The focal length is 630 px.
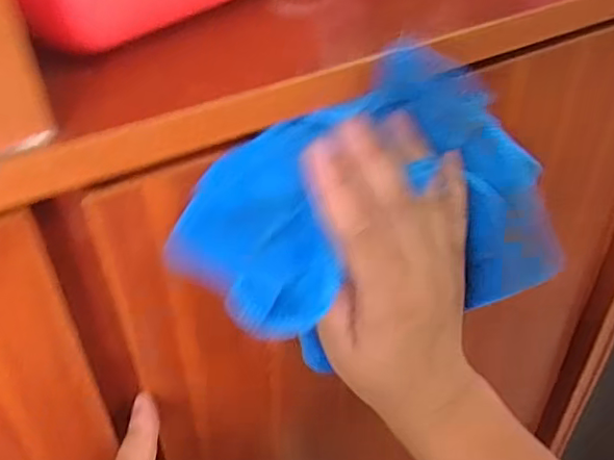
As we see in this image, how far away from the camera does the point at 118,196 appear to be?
0.25 m

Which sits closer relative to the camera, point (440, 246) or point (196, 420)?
point (440, 246)

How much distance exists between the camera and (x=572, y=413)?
666 millimetres

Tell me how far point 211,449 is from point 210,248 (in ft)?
0.62

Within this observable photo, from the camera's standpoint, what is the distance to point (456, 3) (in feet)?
1.23

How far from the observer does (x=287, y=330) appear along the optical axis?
0.29 meters

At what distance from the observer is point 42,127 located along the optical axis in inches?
8.49

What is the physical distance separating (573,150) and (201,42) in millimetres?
259

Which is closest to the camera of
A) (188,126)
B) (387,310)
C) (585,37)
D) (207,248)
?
(188,126)

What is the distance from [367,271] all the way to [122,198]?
11.2 cm

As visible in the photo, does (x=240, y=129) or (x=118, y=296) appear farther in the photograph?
(x=118, y=296)

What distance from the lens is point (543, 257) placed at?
0.33 meters

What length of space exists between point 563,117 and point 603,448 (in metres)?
1.64

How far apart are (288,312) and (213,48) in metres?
0.12

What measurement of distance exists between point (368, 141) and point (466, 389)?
14.6 cm

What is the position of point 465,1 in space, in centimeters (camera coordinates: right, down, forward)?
(9.6, -13.8, 38.1)

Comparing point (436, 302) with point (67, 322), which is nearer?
point (67, 322)

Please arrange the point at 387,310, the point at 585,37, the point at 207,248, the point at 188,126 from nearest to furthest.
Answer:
the point at 188,126
the point at 207,248
the point at 387,310
the point at 585,37

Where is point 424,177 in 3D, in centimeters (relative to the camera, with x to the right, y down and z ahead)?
(5.5, -2.5, 29.8)

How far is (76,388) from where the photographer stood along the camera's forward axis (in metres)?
0.30

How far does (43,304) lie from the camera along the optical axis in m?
0.27

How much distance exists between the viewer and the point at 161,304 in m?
0.30

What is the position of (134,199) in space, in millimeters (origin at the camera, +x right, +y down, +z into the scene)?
(-71, -13, 259)
